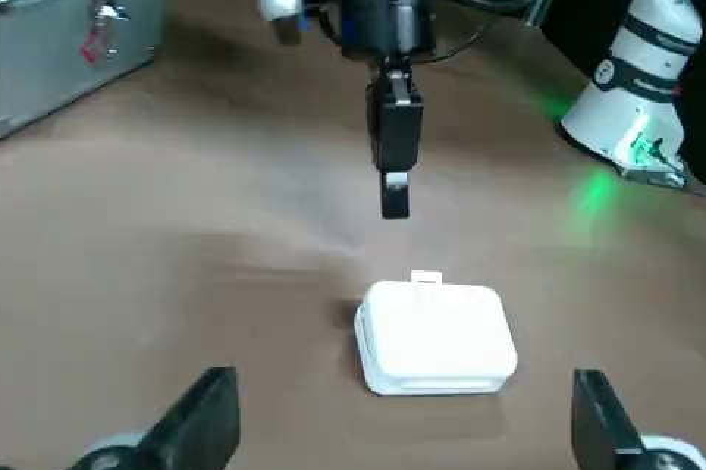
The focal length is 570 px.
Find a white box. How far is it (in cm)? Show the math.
Location: (433, 338)
Edge pixels: (355, 333), (510, 333)
Span in the image = 510 − 355 = 155 px
Real span ≈ 11.2 cm
Depth = focal length × real span ÷ span in the image = 570 × 11.2 ÷ 155 = 41.2 cm
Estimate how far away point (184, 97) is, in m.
0.609
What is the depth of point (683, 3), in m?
0.791
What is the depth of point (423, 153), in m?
0.700
